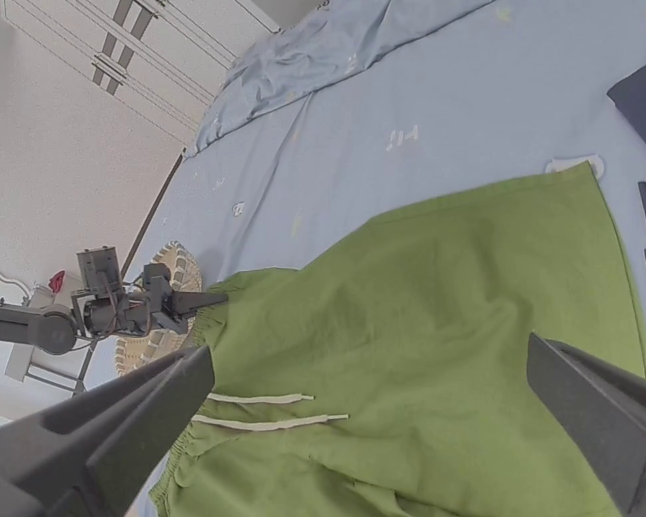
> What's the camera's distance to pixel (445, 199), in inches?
Approximately 12.6 in
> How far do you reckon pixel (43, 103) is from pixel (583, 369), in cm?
Approximately 303.5 cm
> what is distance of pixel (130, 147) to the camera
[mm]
Approximately 2393 mm
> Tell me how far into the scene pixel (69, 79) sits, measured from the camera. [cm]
Approximately 193.0 cm
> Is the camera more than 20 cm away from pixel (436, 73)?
Yes
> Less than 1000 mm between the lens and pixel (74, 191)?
No
